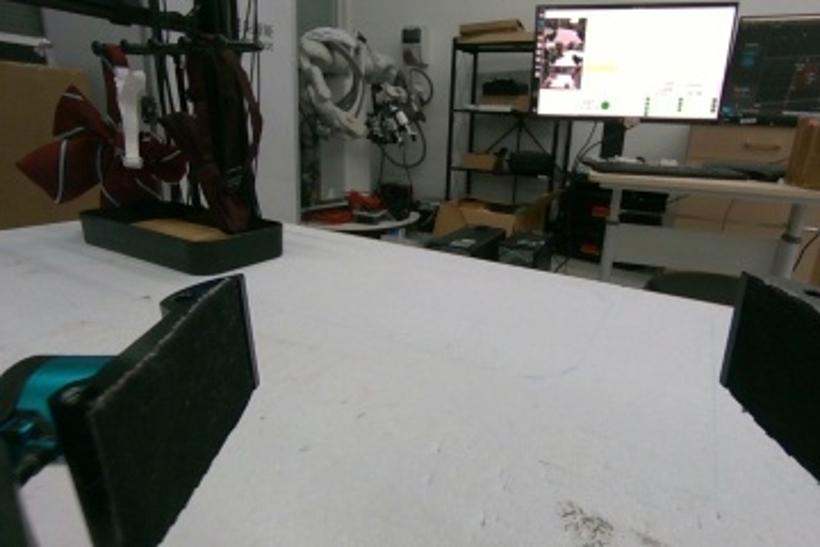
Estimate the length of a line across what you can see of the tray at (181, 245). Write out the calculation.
Real size ~ 20.1 cm
Edges: (79, 218), (279, 255)
Size in the image = sqrt((279 - 79)**2 + (255 - 218)**2) = 203 px
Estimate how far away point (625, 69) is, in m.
1.596
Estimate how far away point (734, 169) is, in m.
1.476
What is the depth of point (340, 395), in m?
0.247
